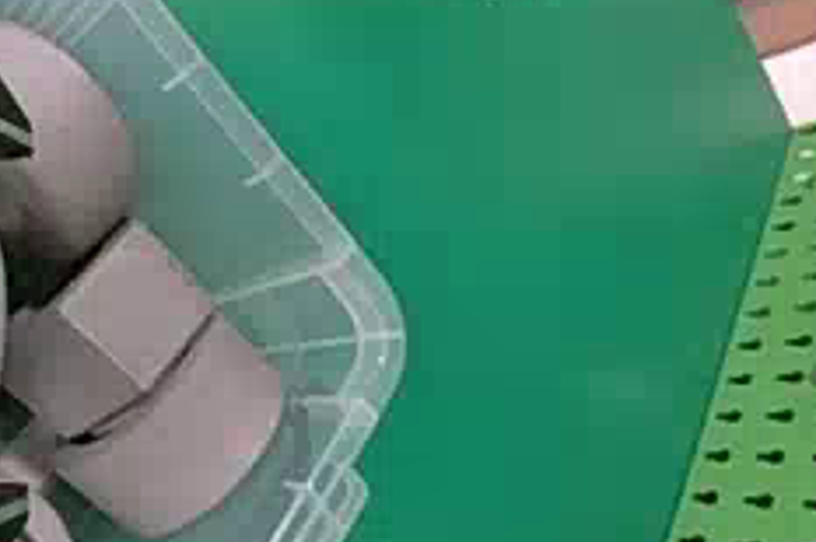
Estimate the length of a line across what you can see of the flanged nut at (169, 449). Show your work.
True span ≈ 9.3 cm
Opposite edges: (101, 508), (268, 364)
Span in pixels = √((268 − 101)² + (508 − 364)²) = 221 px
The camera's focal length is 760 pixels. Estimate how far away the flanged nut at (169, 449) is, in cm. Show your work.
Distance from the camera = focal length × true span / span in pixels = 760 × 9.3 / 221 = 32.0 cm
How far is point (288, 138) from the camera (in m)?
0.49
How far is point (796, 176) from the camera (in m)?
0.98
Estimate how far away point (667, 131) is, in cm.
81.0
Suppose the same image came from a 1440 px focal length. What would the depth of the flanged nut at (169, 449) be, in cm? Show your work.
Distance from the camera = focal length × true span / span in pixels = 1440 × 9.3 / 221 = 60.6 cm
